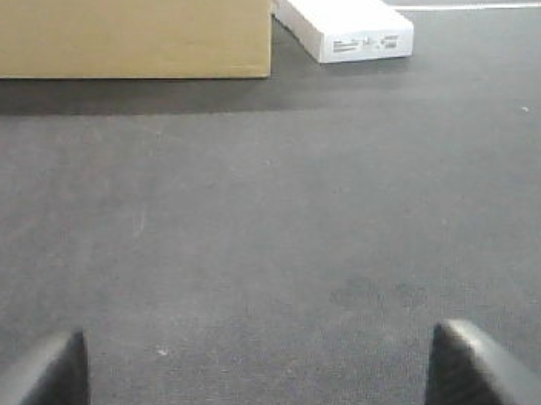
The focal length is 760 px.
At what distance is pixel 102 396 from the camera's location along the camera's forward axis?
48.0 centimetres

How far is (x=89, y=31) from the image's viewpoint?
3.131 ft

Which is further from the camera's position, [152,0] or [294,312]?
[152,0]

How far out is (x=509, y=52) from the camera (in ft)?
3.63

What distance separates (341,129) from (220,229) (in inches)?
10.12

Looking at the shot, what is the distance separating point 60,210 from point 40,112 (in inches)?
9.95

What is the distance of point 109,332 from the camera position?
53.5 cm

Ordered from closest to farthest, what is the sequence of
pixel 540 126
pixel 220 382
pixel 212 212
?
pixel 220 382, pixel 212 212, pixel 540 126

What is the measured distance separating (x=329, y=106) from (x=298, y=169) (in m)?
0.18

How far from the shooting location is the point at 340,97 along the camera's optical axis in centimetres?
94.9

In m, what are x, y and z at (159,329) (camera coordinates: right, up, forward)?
(-0.079, -0.090, 0.539)

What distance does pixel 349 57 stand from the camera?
1.06 meters

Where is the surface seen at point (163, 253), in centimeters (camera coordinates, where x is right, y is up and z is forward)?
(-8.8, -4.2, 62.4)

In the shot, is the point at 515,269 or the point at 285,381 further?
the point at 515,269

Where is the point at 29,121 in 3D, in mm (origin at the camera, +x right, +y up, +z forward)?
(-277, 93, 871)

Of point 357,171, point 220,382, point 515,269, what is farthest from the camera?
point 357,171

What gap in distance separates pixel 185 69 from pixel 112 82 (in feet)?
0.32

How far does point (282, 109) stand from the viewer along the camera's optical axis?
0.91 meters

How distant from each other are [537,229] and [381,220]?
133 mm

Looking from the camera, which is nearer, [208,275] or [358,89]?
[208,275]

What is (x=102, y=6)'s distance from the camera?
0.94 meters

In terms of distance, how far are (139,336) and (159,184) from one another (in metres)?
0.23

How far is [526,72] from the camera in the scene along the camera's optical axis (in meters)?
1.03
